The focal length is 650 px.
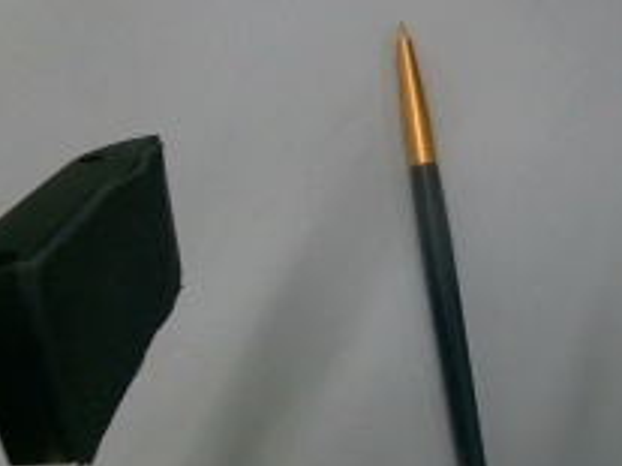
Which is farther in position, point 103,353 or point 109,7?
point 109,7

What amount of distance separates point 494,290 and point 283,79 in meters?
0.079

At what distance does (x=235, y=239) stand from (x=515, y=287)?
0.241 feet

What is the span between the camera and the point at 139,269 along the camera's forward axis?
0.308 ft

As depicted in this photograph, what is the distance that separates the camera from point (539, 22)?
0.180m

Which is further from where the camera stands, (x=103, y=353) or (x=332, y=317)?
(x=332, y=317)

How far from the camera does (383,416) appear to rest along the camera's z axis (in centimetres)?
16.1

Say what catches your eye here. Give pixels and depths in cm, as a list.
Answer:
- dark green pen (443, 314): 16.2 cm

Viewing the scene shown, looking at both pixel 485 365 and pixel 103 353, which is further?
pixel 485 365

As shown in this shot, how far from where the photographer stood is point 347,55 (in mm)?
179

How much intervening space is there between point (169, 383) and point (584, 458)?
105mm

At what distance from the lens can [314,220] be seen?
17.1 cm

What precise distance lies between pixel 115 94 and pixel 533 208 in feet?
0.376

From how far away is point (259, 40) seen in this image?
0.180 m

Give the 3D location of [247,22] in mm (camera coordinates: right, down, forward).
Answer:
(-17, -57, 181)

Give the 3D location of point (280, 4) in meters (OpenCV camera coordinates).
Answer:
(-0.008, -0.063, 0.182)

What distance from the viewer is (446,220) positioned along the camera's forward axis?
166 mm

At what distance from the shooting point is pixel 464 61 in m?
0.178
